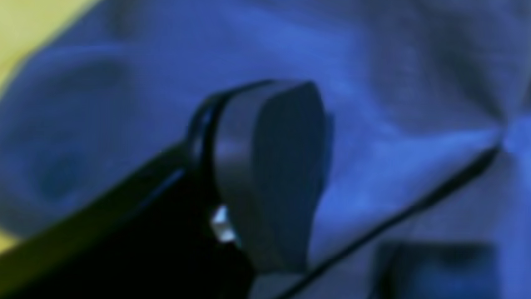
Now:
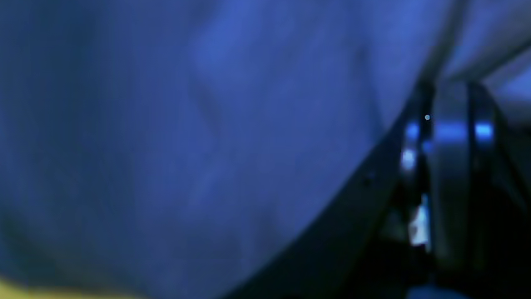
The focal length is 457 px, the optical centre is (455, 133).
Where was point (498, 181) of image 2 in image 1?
on the gripper
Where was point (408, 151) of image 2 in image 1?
on the gripper
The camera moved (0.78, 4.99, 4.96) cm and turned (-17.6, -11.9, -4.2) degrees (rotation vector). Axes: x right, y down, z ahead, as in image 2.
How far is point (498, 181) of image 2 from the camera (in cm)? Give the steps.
Match in image 1: it moves with the camera, so can't triangulate
Depth by eye ≈ 8.9 cm
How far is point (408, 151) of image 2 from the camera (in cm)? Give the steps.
Match in image 1: it moves with the camera, so can't triangulate
Depth by eye ≈ 9.4 cm
